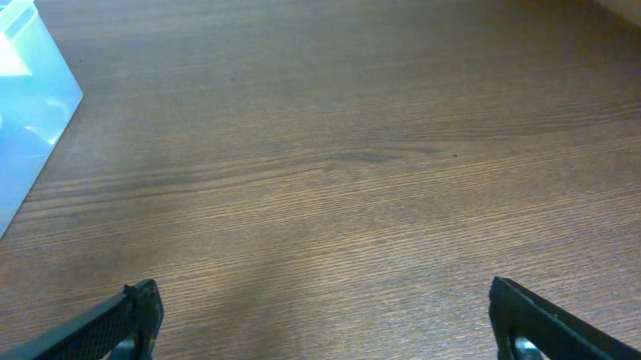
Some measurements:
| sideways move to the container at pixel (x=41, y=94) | Left by 9.0in |
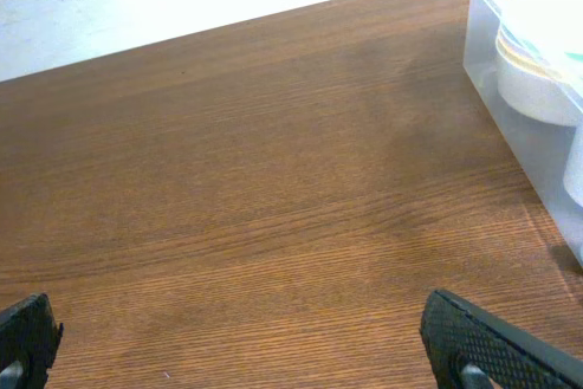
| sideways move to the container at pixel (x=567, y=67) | Right by 6.8in |
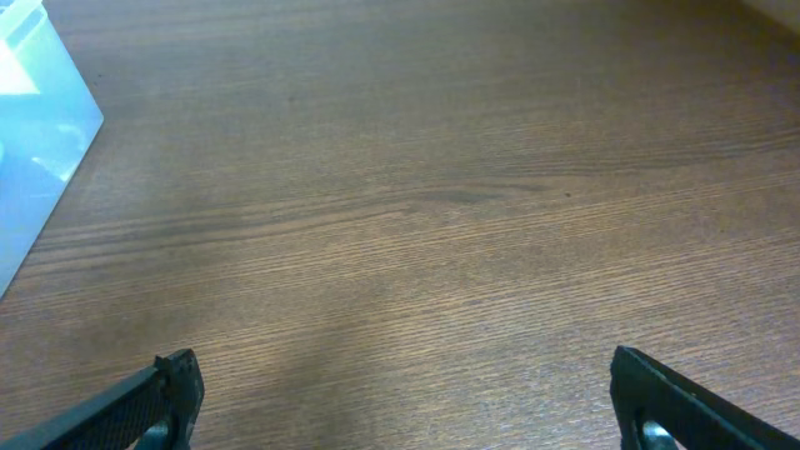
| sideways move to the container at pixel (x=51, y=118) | Left by 9.0in |
